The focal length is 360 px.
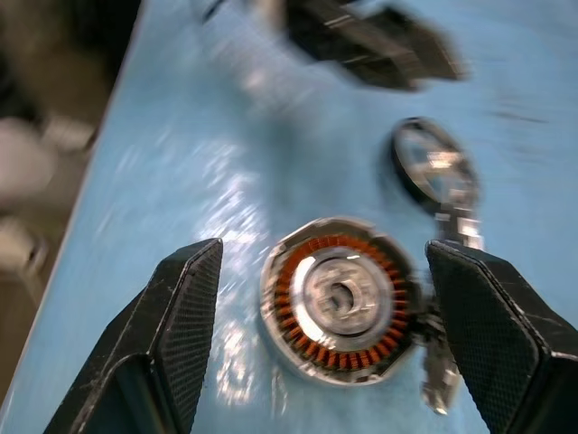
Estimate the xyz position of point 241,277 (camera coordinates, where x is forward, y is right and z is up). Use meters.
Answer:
(0.221, -0.027, -0.037)

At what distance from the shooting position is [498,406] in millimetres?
69

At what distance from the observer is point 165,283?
7.3cm

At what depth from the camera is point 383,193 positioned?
10.67 inches

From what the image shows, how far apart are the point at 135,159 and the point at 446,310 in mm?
222

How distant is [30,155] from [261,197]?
0.28 m

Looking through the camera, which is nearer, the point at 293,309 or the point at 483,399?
the point at 483,399

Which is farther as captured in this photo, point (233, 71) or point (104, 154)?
point (233, 71)

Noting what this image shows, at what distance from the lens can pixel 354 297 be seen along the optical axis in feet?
0.65

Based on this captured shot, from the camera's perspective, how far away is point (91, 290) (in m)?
0.20

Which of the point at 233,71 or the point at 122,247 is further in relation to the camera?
the point at 233,71

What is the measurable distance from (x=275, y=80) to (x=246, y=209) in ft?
0.42

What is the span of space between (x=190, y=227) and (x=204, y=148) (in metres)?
0.06

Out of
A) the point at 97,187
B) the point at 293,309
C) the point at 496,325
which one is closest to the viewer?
the point at 496,325

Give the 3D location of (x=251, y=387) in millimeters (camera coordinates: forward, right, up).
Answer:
(195, -18, -93)

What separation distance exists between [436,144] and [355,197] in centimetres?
8.3

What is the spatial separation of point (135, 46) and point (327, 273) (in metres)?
0.25

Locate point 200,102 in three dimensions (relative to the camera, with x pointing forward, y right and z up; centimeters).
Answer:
(28.1, -6.6, 9.1)

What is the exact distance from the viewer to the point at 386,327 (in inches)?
7.60

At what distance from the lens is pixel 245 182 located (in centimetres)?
25.3

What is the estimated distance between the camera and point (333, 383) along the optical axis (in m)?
0.18

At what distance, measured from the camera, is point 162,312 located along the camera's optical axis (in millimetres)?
66

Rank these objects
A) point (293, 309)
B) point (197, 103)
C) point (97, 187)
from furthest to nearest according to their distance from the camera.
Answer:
point (197, 103), point (97, 187), point (293, 309)
